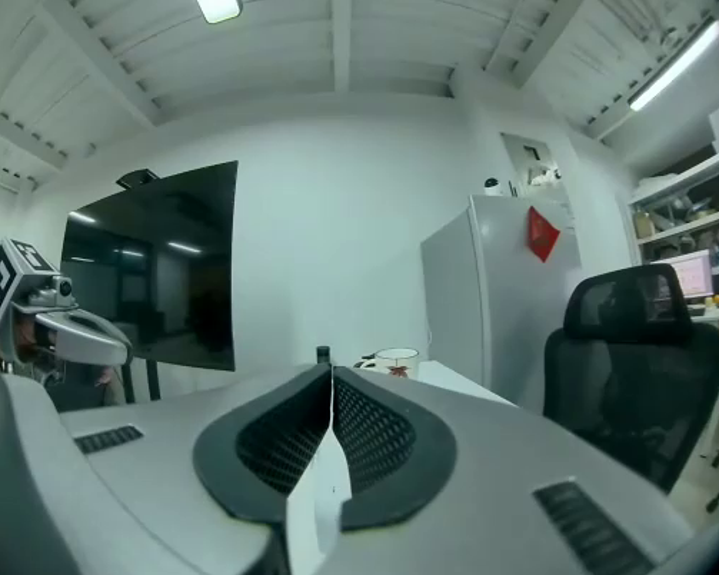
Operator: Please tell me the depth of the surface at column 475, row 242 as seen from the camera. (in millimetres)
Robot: It's about 663 millimetres away.
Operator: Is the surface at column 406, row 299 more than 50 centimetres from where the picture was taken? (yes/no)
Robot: Yes
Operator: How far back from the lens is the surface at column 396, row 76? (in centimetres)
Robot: Somewhere near 125.7 centimetres.
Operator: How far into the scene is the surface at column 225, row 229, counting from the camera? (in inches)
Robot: Around 23.1 inches.
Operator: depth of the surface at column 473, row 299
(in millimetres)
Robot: 705 millimetres or so.
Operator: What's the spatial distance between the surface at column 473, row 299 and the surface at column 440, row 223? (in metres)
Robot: 0.653 metres
